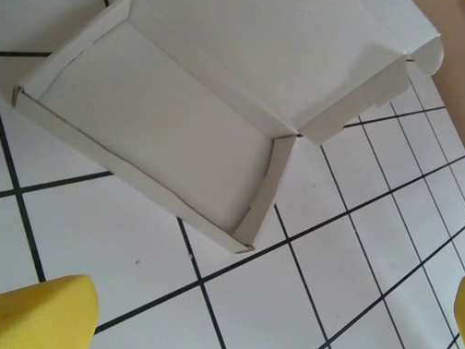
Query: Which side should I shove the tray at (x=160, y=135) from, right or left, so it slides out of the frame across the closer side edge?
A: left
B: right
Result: B
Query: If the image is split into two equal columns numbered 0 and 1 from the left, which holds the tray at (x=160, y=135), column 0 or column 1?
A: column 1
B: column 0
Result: B
